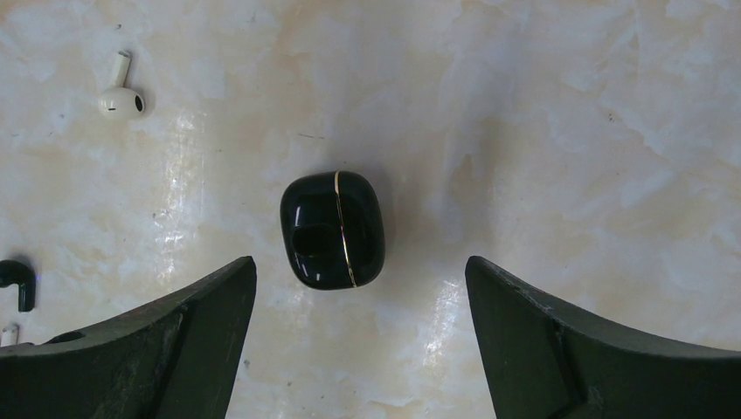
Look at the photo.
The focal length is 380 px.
How far apart sideways are the gripper tips and the whitish earbud seen at column 119, row 102, and in what direction? Tell me briefly.

0.113m left.

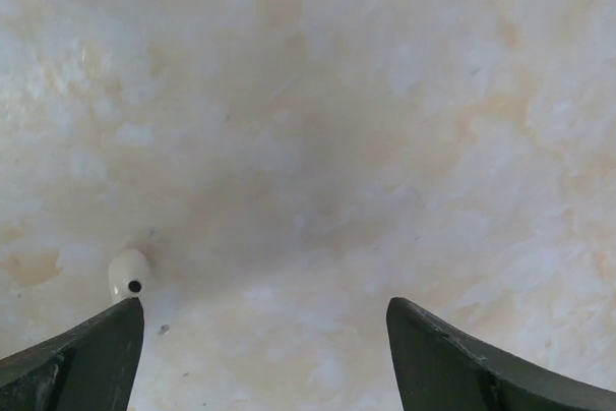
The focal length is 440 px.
How far apart sideways are the gripper tips and the whitish earbud seen at column 128, row 266, and in what direction? Tell me briefly.

0.056m left.

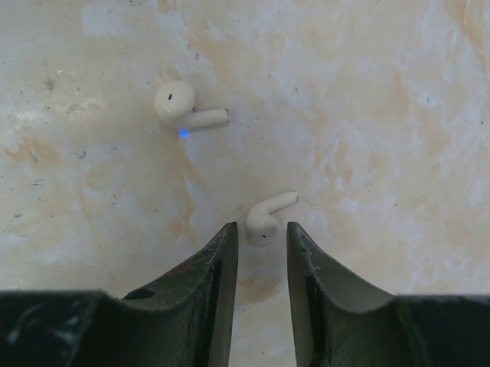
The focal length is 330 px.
How far apart sideways are the gripper tips and the white earbud seen at column 174, row 95, and in what direction? Tell me briefly.

0.033m left.

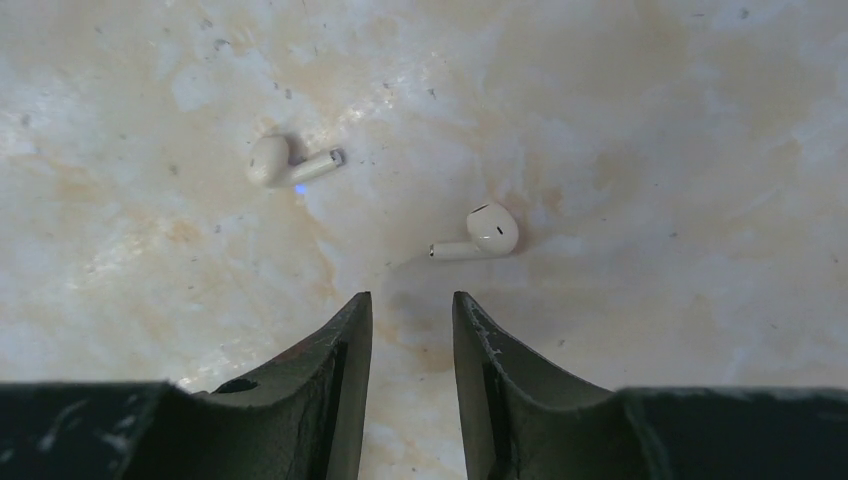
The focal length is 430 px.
How far apart sideways are the gripper tips and the white earbud seen at column 493, row 227, and in what direction? Tell me briefly.

0.028m right.

